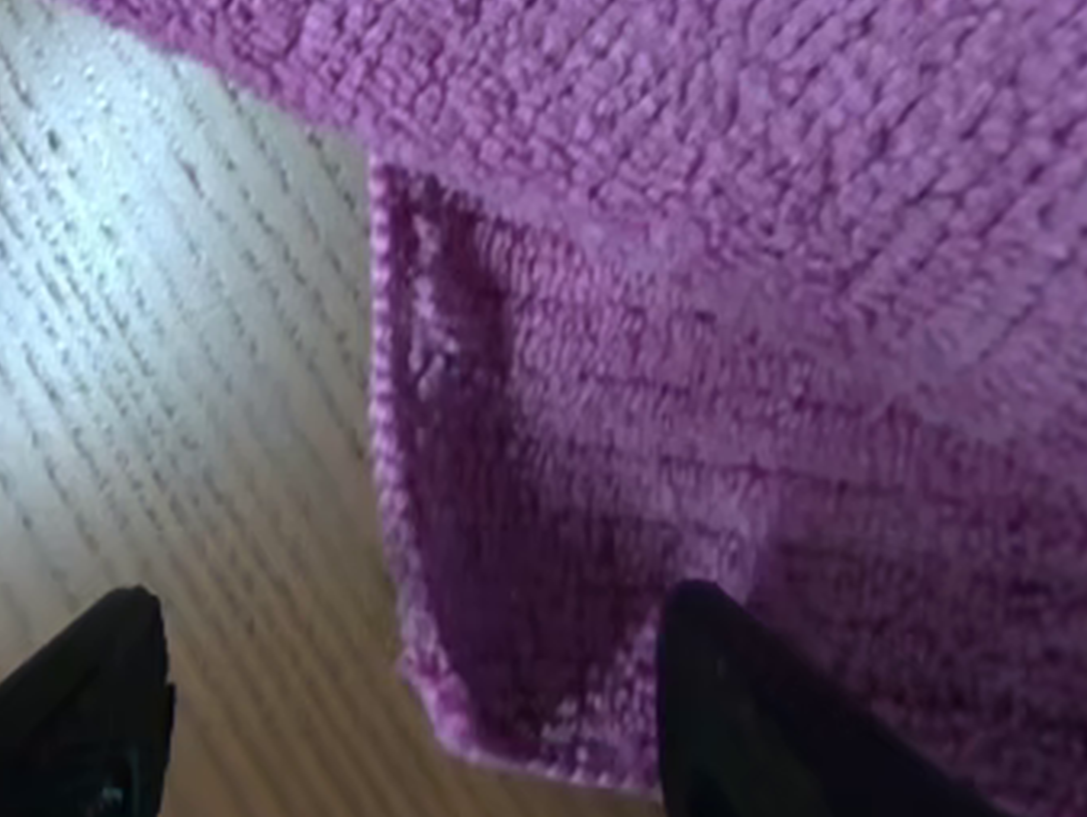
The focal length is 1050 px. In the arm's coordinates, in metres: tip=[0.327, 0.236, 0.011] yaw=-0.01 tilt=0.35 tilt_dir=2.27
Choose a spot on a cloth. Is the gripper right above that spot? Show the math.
Cloth: at (863, 30)
Going straight down, the gripper lands at: (416, 624)
Error right in the picture ≈ 0.036 m
Error up in the picture ≈ 0.056 m
Picture right, in the arm's axes = (cos(yaw), sin(yaw)) = (cos(-0.01), sin(-0.01)) = (1.000, -0.010)
Picture up, in the arm's axes = (-sin(yaw), cos(yaw)) = (0.010, 1.000)
Move = error right × picture right + error up × picture up = 0.036 × (1.000, -0.010) + 0.056 × (0.010, 1.000) = (0.037, 0.056) m
New position = tip + move = (0.327, 0.236) + (0.037, 0.056) = (0.364, 0.292) m
Length of the move = √(0.037² + 0.056²) = 0.067 m
Lined up (within 0.02 m)? 0.067 ≥ 0.02, so no
